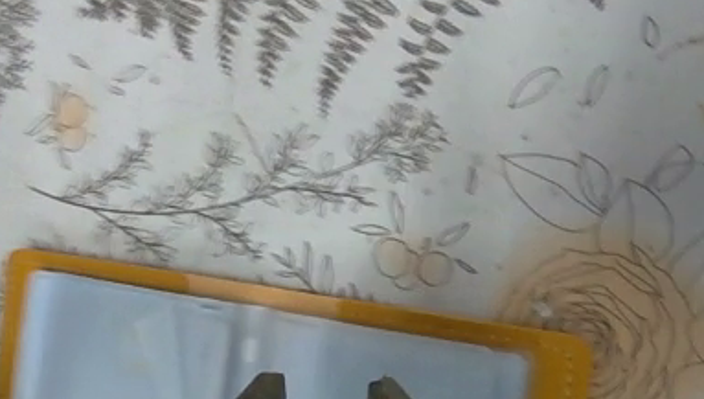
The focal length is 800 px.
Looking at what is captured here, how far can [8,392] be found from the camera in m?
0.222

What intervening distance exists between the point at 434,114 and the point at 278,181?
0.138 ft

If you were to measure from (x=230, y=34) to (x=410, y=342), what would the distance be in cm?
9.3

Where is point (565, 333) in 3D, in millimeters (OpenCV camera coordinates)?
(46, 29, 172)

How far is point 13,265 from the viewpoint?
0.228m

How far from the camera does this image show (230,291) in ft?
0.661

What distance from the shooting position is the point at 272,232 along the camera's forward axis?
7.87 inches

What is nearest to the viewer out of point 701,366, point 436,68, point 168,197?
point 701,366

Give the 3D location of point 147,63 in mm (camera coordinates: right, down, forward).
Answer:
(-56, -36, 220)

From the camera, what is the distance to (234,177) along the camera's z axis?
20.6cm

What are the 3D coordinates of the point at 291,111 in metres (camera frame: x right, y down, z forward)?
(-0.015, -0.022, 0.203)

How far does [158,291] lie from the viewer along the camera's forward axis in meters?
0.209

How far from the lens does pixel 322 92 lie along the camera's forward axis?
0.658 feet

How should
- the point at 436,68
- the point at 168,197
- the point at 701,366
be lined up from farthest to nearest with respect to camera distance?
1. the point at 168,197
2. the point at 436,68
3. the point at 701,366

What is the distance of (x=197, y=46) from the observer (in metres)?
0.215

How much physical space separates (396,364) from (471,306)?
2.2 centimetres

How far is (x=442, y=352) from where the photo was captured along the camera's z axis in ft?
0.592

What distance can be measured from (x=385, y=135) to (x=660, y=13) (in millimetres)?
65

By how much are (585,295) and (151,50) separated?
0.427 feet

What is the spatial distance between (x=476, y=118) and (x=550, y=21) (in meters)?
0.026

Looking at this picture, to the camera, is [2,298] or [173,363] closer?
[173,363]

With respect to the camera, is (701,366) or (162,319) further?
(162,319)
